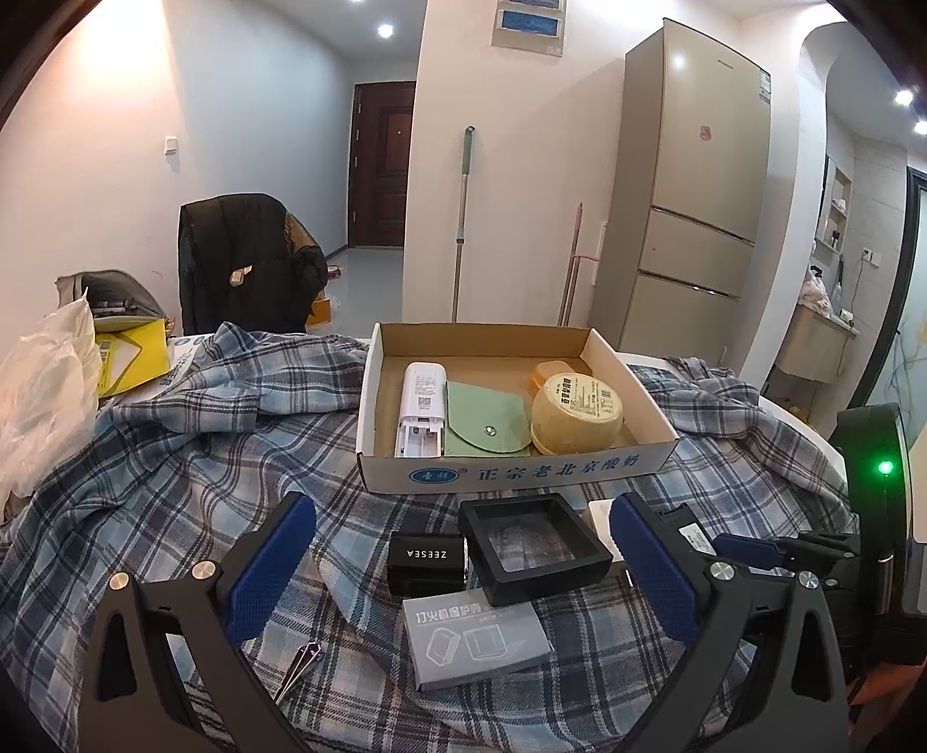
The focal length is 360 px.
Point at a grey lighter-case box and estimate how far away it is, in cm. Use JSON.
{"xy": [475, 640], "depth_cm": 13.5}
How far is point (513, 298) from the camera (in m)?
1.68
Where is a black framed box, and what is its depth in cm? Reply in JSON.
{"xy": [533, 545], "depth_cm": 20.3}
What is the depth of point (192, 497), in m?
0.20
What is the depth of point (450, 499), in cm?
23.4
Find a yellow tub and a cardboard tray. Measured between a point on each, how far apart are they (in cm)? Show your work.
Yellow tub: at (577, 412), depth ~ 24.6 cm
Cardboard tray: at (522, 470), depth ~ 22.7 cm
Difference in the image plane ~ 5.6 cm
Depth difference = 24.6 - 22.7 = 1.9 cm
Straight-line distance = sqrt(difference in the image plane**2 + depth difference**2) = sqrt(5.6**2 + 1.9**2) = 5.9 cm
